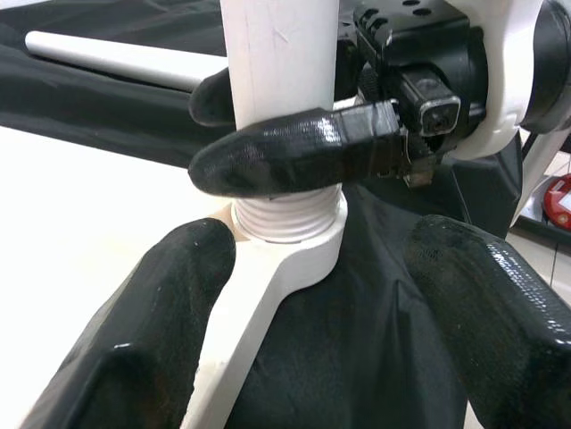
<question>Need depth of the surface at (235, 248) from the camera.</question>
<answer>It's 10.0 centimeters away.</answer>
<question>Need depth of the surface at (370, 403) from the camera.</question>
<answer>It's 15.2 centimeters away.</answer>
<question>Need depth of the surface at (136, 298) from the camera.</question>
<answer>It's 6.2 centimeters away.</answer>
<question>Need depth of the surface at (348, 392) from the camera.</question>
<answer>It's 15.5 centimeters away.</answer>
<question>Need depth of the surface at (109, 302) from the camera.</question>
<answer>It's 6.4 centimeters away.</answer>
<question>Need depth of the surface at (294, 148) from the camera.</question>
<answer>It's 10.9 centimeters away.</answer>
